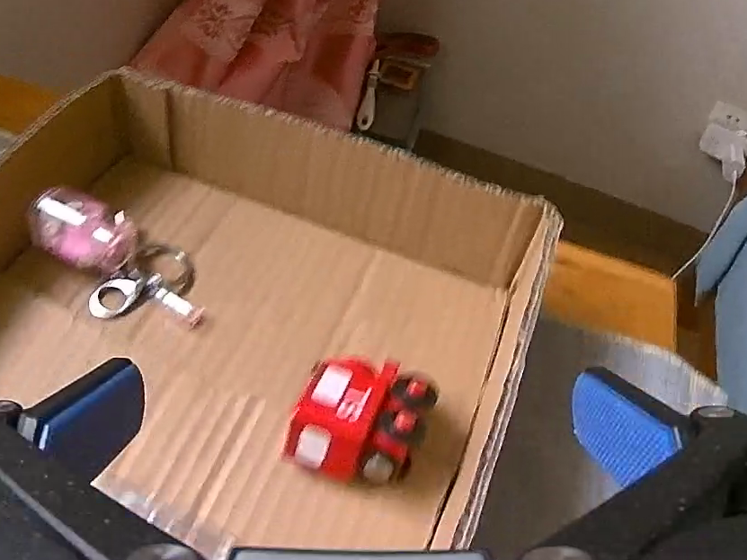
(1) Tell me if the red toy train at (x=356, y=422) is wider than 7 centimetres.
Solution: no
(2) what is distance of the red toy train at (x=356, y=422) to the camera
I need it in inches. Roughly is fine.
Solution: ~10 inches
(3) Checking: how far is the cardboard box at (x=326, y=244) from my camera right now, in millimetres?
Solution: ~363 millimetres
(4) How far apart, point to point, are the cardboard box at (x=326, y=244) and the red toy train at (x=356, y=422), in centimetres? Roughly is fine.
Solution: ~14 centimetres
